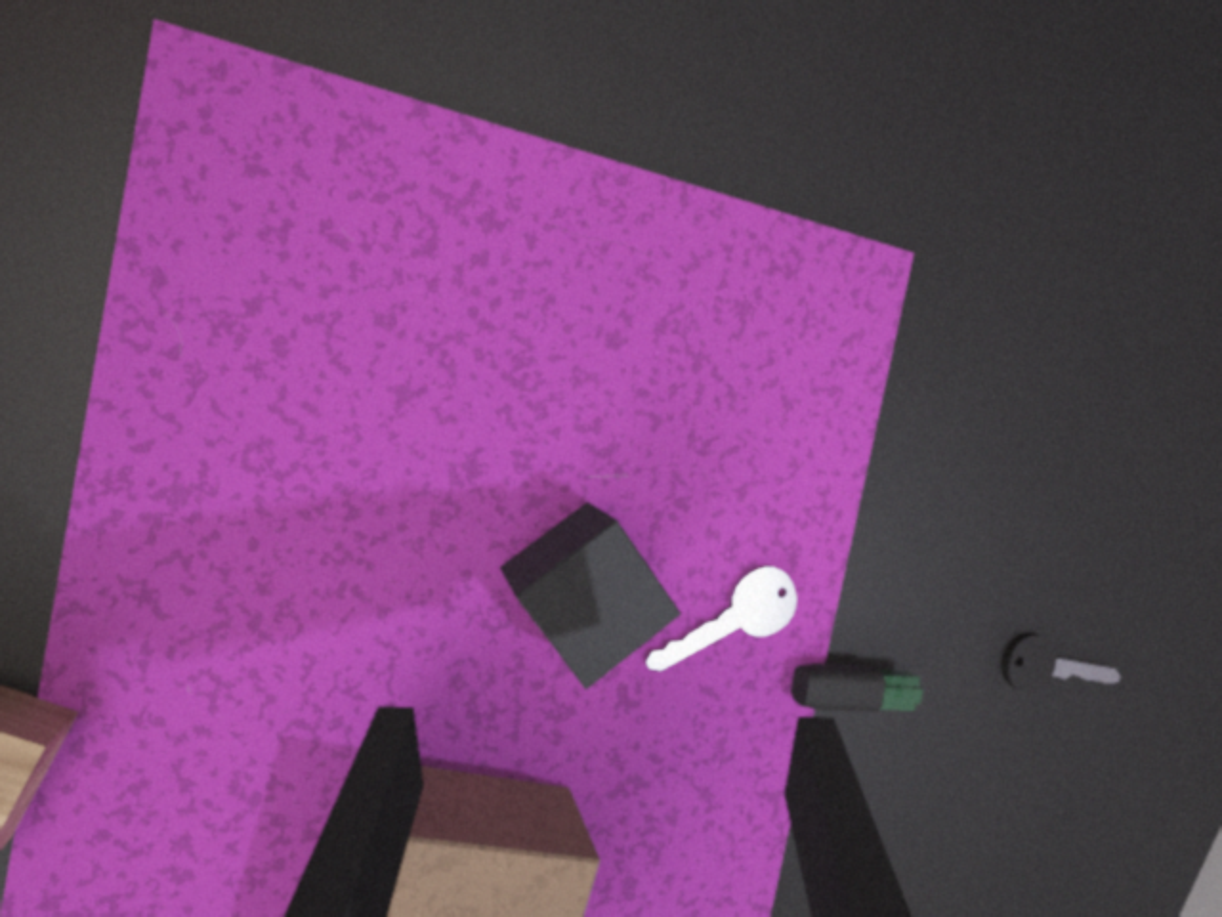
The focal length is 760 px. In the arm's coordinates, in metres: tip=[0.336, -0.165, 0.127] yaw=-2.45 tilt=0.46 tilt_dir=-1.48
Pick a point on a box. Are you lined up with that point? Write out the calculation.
Box: at (495, 851)
Spot straight below the gripper: (528, 616)
Offset right in the picture ≈ -0.014 m
Offset up in the picture ≈ -0.048 m
Picture right, in the arm's axes = (cos(yaw), sin(yaw)) = (cos(-2.45), sin(-2.45)) = (-0.770, -0.638)
Picture up, in the arm's axes = (-sin(yaw), cos(yaw)) = (0.638, -0.770)
Move = offset right * picture right + offset up * picture up = -0.014 * (-0.770, -0.638) + (-0.048) * (0.638, -0.770) = (-0.020, 0.046) m
Target = tip + move = (0.336, -0.165) + (-0.020, 0.046) = (0.316, -0.119) m
Distance to move = sqrt((-0.020)^2 + 0.046^2) = 0.050 m
Lined up (within 0.02 m)? 0.050 >= 0.02, so no
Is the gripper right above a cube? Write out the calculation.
Cube: at (590, 593)
Spot straight below the gripper: (528, 616)
Offset right in the picture ≈ 0.011 m
Offset up in the picture ≈ 0.016 m
Picture right, in the arm's axes = (cos(yaw), sin(yaw)) = (cos(-2.45), sin(-2.45)) = (-0.770, -0.638)
Picture up, in the arm's axes = (-sin(yaw), cos(yaw)) = (0.638, -0.770)
Move = offset right * picture right + offset up * picture up = 0.011 * (-0.770, -0.638) + 0.016 * (0.638, -0.770) = (0.002, -0.019) m
Target = tip + move = (0.336, -0.165) + (0.002, -0.019) = (0.338, -0.184) m
Distance to move = sqrt(0.002^2 + (-0.019)^2) = 0.019 m
Lined up (within 0.02 m)? 0.019 < 0.02, so yes
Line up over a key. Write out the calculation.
Key: at (743, 612)
Spot straight below the gripper: (528, 616)
Offset right in the picture ≈ 0.069 m
Offset up in the picture ≈ -0.001 m
Picture right, in the arm's axes = (cos(yaw), sin(yaw)) = (cos(-2.45), sin(-2.45)) = (-0.770, -0.638)
Picture up, in the arm's axes = (-sin(yaw), cos(yaw)) = (0.638, -0.770)
Move = offset right * picture right + offset up * picture up = 0.069 * (-0.770, -0.638) + (-0.001) * (0.638, -0.770) = (-0.054, -0.043) m
Target = tip + move = (0.336, -0.165) + (-0.054, -0.043) = (0.282, -0.208) m
Distance to move = sqrt((-0.054)^2 + (-0.043)^2) = 0.069 m
Lined up to begin with (within 0.02 m)? 0.069 >= 0.02, so no
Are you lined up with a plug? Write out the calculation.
Plug: at (854, 688)
Spot straight below the gripper: (528, 616)
Offset right in the picture ≈ 0.106 m
Offset up in the picture ≈ -0.027 m
Picture right, in the arm's axes = (cos(yaw), sin(yaw)) = (cos(-2.45), sin(-2.45)) = (-0.770, -0.638)
Picture up, in the arm's axes = (-sin(yaw), cos(yaw)) = (0.638, -0.770)
Move = offset right * picture right + offset up * picture up = 0.106 * (-0.770, -0.638) + (-0.027) * (0.638, -0.770) = (-0.099, -0.047) m
Target = tip + move = (0.336, -0.165) + (-0.099, -0.047) = (0.237, -0.212) m
Distance to move = sqrt((-0.099)^2 + (-0.047)^2) = 0.110 m
Lined up (within 0.02 m)? 0.110 >= 0.02, so no
